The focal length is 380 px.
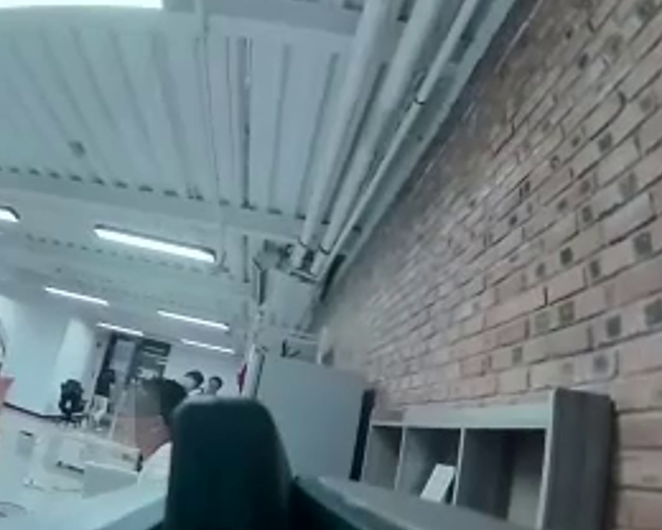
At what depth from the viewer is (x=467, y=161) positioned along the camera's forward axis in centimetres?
136.1

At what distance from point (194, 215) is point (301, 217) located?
0.941 metres

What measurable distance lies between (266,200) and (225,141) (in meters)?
0.744

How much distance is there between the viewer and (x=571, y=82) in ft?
2.727

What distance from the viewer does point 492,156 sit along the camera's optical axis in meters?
1.189

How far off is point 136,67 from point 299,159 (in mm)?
1215

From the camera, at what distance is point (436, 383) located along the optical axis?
1.227m

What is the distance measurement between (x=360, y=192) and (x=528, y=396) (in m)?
1.627

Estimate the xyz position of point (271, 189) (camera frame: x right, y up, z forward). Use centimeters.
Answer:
(-46.5, 60.4, 303.9)

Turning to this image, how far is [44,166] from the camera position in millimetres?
2939

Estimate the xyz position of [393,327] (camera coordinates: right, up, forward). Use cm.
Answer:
(28.8, -28.1, 176.2)

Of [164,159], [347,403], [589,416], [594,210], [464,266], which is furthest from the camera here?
[164,159]

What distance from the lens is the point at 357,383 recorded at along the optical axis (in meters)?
1.741

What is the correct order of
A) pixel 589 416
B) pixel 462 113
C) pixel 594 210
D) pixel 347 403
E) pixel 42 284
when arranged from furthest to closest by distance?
pixel 42 284, pixel 347 403, pixel 462 113, pixel 594 210, pixel 589 416

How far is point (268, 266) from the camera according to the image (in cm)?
347.5

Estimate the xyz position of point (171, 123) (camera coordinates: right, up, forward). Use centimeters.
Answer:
(-104.8, 98.2, 240.9)

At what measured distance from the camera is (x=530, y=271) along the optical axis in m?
0.894

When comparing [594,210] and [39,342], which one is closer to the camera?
[594,210]

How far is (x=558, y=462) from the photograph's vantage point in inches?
20.03

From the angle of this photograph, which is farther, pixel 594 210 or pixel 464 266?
pixel 464 266

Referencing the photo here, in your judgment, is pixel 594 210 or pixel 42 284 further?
pixel 42 284

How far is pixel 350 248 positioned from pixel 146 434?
2.306 m

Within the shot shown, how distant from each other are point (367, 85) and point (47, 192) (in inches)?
121.98
